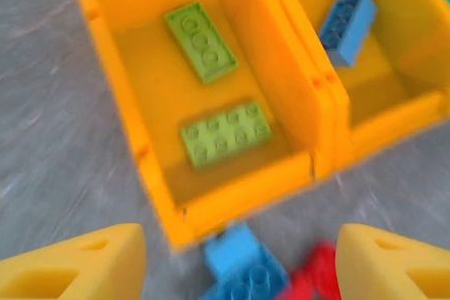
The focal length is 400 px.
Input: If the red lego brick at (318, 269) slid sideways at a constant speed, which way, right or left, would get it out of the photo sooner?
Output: Right
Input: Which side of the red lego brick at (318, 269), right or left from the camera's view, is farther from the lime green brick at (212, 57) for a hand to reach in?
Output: Right
